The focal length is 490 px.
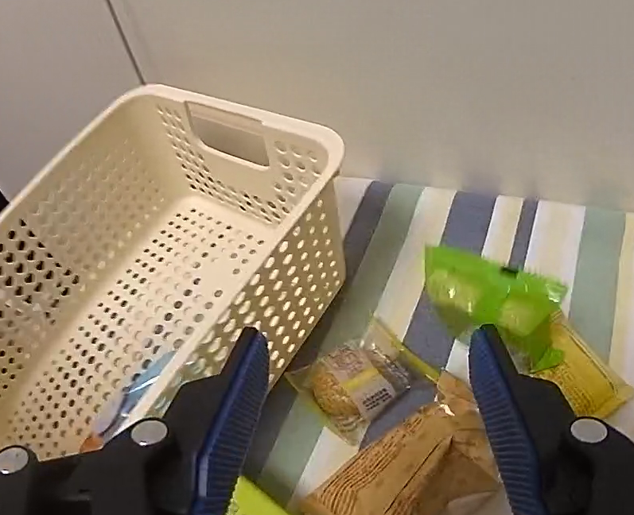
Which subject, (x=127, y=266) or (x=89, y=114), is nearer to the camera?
(x=127, y=266)

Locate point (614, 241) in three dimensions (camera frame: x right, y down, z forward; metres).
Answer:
(0.188, -0.007, 0.272)

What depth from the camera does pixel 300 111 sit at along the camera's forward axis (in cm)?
33.7

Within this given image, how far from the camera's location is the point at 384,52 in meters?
0.274

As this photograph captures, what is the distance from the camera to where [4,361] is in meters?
0.305

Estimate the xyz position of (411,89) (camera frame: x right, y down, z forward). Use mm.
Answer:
(58, -104, 289)

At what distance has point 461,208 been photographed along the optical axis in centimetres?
31.6

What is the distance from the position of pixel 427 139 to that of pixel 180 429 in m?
0.274

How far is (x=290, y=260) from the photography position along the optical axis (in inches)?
9.32

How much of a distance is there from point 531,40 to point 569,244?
129mm

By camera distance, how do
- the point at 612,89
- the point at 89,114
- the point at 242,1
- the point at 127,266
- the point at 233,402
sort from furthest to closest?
1. the point at 89,114
2. the point at 127,266
3. the point at 242,1
4. the point at 612,89
5. the point at 233,402

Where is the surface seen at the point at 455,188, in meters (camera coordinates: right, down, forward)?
(0.095, -0.047, 0.327)

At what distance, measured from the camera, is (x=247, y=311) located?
0.221 meters

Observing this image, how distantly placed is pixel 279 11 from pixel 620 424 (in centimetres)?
30.8

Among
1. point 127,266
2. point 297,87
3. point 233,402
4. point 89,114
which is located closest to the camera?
point 233,402

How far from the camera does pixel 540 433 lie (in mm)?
76

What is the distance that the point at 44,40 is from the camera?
36.7 cm

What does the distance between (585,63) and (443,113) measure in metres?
0.096

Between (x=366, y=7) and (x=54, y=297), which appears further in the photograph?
(x=54, y=297)

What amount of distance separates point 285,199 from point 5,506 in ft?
0.837

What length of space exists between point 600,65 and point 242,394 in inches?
9.88

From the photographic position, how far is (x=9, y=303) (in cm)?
30.2

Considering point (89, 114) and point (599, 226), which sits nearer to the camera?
point (599, 226)
